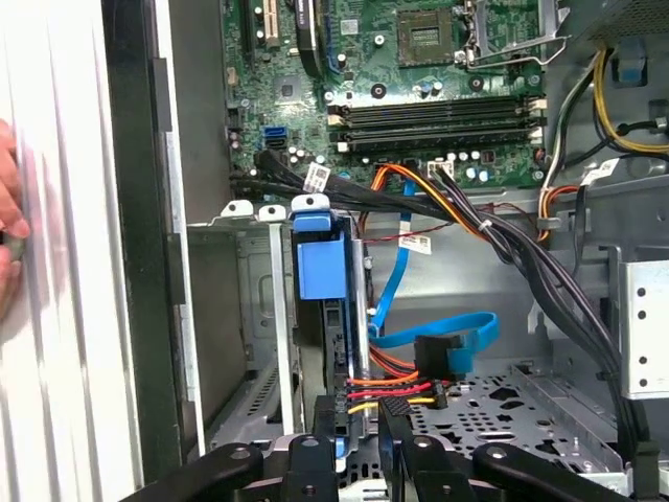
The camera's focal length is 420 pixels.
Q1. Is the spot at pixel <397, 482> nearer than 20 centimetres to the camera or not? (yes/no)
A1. yes

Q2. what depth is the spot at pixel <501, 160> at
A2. around 32.1 centimetres

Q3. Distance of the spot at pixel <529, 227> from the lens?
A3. around 32.9 centimetres

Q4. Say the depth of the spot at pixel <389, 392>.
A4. around 19.4 centimetres

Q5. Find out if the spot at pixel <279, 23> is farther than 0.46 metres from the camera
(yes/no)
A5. no

